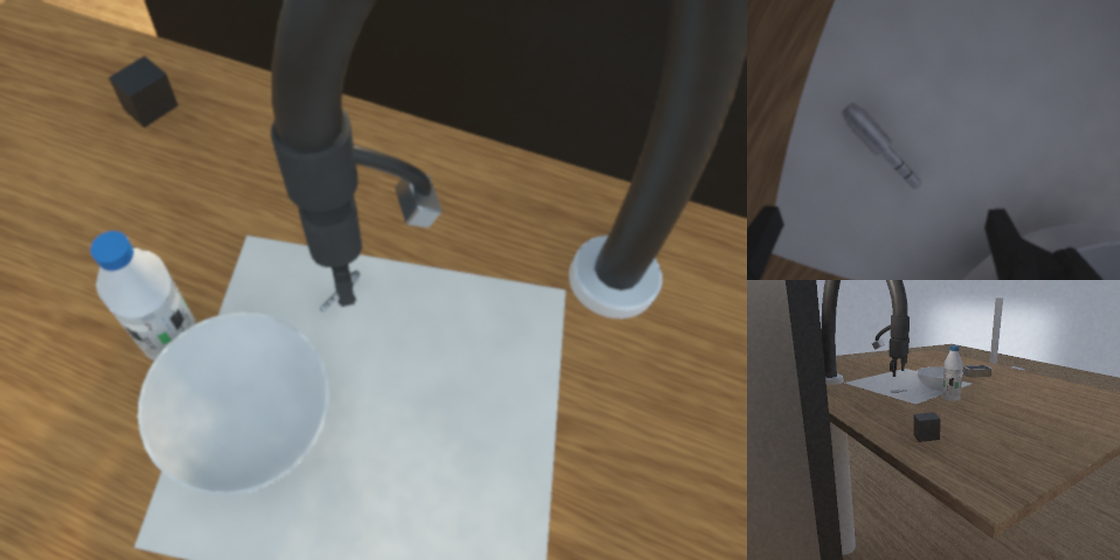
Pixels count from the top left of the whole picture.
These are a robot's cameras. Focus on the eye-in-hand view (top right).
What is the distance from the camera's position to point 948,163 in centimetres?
16.5

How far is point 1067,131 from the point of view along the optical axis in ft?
0.539

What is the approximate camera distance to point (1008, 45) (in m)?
0.140

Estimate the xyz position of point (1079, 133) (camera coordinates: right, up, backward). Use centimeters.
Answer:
(9.0, 0.5, -16.5)

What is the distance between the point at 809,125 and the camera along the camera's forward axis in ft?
0.484

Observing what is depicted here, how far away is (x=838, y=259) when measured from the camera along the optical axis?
7.49 inches

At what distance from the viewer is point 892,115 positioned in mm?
150

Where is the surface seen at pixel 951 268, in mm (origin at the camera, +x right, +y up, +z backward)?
(14, -96, -203)

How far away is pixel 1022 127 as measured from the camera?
16.0cm

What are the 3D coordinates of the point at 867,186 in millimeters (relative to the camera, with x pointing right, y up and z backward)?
(-39, -27, -166)

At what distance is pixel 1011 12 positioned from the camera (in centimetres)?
13.3

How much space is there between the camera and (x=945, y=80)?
14.5 centimetres
